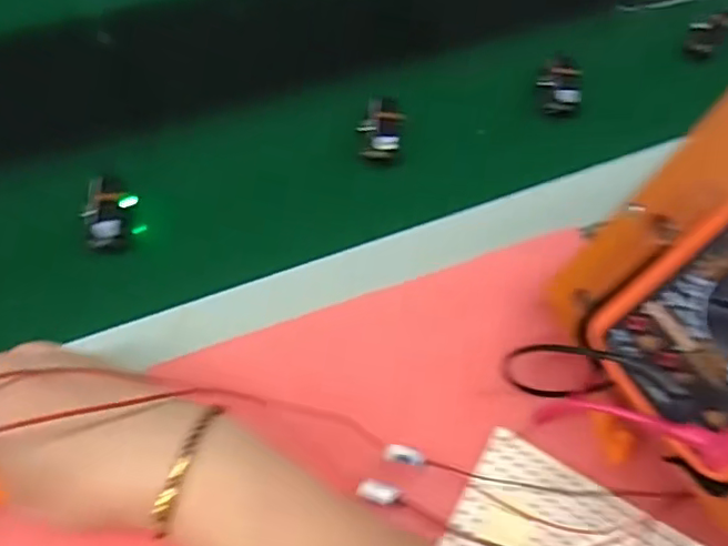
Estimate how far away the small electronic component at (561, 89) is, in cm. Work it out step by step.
Edge pixels: (558, 55), (558, 116)
Physical span ≈ 4.4 cm
Span in pixels = 116 - 55 = 61 px
Focal length ≈ 650 px
Distance = focal length · physical span / span in pixels = 650 · 4.4 / 61 = 46.9 cm
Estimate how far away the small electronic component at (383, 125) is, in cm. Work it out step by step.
Edge pixels: (380, 97), (380, 160)
Physical span ≈ 4.3 cm
Span in pixels = 160 - 97 = 63 px
Distance = focal length · physical span / span in pixels = 650 · 4.3 / 63 = 44.4 cm
